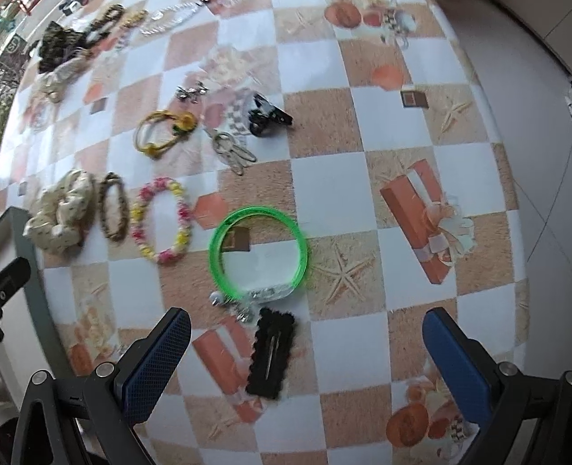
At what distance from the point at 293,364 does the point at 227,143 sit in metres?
0.19

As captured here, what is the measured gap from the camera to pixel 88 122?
25.0cm

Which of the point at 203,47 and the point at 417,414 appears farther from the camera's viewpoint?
the point at 203,47

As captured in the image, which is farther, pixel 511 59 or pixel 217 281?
pixel 511 59

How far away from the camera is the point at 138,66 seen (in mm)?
250

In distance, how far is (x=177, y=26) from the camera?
251mm

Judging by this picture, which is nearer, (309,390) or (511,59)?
(309,390)

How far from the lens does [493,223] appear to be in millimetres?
191

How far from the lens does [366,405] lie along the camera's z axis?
0.20 metres

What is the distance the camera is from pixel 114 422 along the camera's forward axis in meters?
0.05

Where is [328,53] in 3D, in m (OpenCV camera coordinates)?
(0.038, -0.176, 0.227)

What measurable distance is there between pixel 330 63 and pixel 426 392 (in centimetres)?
31.8

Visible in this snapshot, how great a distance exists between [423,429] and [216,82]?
1.276 feet

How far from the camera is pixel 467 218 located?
0.648 ft

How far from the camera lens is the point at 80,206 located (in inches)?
8.71

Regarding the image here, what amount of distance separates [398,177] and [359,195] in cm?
3.7

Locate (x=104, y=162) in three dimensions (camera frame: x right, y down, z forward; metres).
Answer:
(-0.196, -0.074, 0.241)

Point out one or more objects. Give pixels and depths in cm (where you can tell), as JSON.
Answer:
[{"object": "yellow tie", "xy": [166, 135]}, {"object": "black hair clip", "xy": [271, 359], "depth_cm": 20.5}, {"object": "metal clips", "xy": [233, 151], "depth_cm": 22.5}, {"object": "green bangle", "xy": [258, 259]}]
